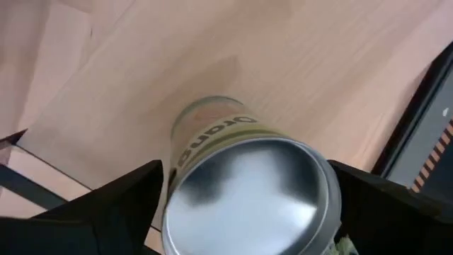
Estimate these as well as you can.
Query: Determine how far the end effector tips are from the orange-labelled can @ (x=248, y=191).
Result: 1.5 cm
